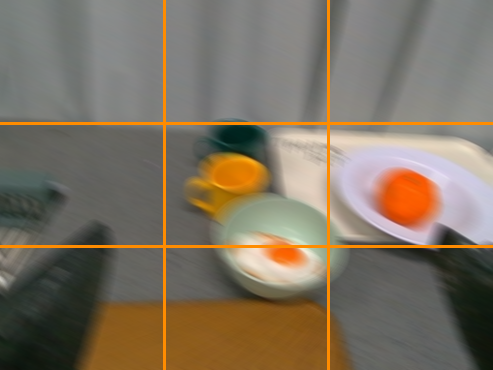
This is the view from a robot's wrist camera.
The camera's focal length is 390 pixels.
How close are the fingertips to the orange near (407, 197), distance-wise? 445 mm
